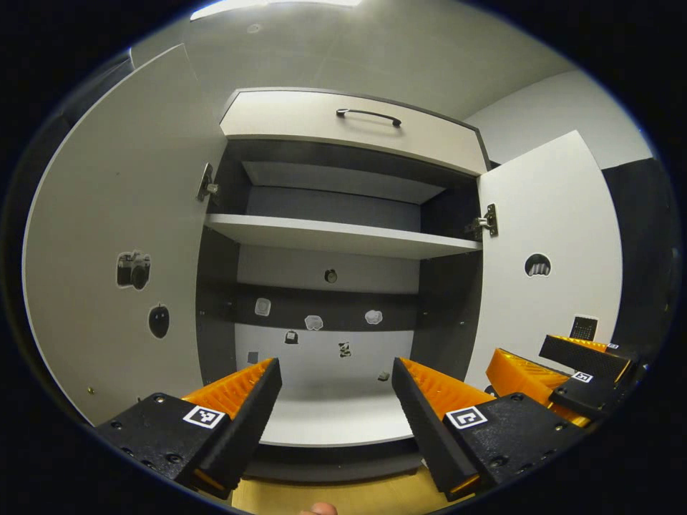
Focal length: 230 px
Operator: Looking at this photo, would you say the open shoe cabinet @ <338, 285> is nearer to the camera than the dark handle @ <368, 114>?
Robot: no
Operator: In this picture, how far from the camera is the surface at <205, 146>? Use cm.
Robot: 22.4 centimeters
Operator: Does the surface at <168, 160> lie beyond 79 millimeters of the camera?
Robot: yes
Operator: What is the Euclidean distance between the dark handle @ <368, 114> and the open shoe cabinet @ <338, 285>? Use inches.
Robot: 17.5 inches
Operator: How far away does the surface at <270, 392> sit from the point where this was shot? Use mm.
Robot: 110 millimeters
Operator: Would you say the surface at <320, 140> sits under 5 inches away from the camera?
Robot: no
